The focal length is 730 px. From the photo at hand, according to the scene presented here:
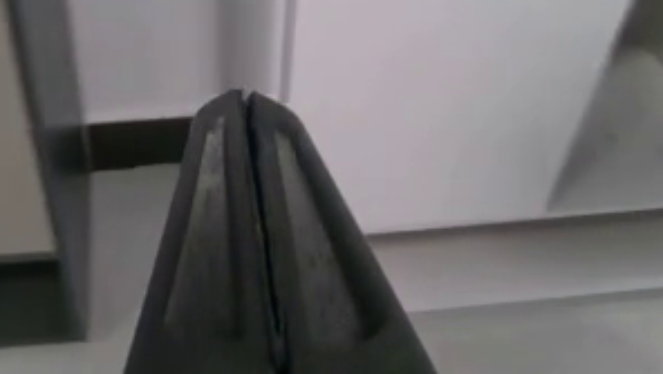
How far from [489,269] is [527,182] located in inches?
6.15

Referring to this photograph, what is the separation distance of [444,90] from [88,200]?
429 mm

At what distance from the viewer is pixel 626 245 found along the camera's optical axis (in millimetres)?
818

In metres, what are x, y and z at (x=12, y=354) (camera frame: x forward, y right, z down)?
(0.654, -0.299, 0.160)

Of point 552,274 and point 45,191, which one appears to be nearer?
point 45,191

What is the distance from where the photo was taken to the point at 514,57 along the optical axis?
0.550 metres

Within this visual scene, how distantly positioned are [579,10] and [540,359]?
35.3 cm

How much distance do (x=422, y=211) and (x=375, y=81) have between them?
15.3cm

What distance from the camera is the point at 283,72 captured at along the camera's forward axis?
0.513 meters

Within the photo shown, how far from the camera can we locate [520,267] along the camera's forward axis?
0.785 m

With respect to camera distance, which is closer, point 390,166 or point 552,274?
point 390,166

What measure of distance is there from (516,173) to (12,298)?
45.8 cm

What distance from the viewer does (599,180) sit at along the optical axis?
28.82 inches

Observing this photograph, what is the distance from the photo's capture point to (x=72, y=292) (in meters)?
0.611

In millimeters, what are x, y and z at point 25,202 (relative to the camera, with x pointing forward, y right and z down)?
(538, -236, 13)

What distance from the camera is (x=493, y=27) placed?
20.77 inches

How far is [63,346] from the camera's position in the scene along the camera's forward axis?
0.670m

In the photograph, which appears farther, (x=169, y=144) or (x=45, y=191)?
(x=169, y=144)

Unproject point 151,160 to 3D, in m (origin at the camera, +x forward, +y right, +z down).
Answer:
(0.858, -0.217, -0.032)

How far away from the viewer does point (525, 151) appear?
619 millimetres

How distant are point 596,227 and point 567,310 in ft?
0.311
